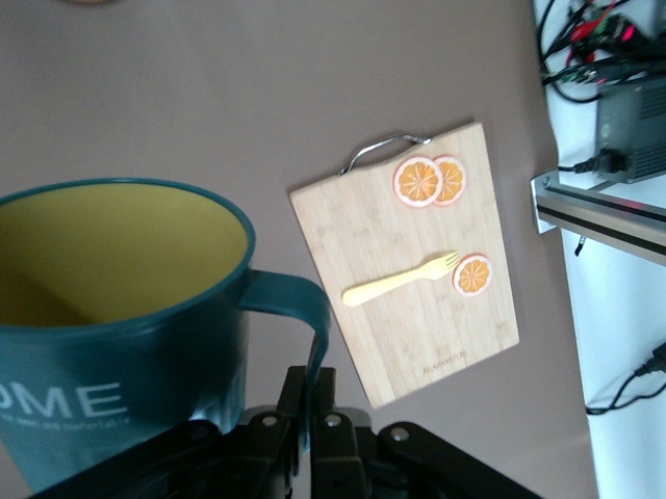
how far is the spot at 128,320 from the spot at 138,230 in real life
[centimetres] -> About 6.4 cm
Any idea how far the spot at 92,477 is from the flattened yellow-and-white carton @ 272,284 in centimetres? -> Flattened yellow-and-white carton not found
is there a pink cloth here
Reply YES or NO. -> NO
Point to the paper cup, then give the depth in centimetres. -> Not visible
Work out how far the spot at 183,138 is from the spot at 402,268. [centimetres] -> About 29.1 cm
Point to the dark teal cup. -> 120,343
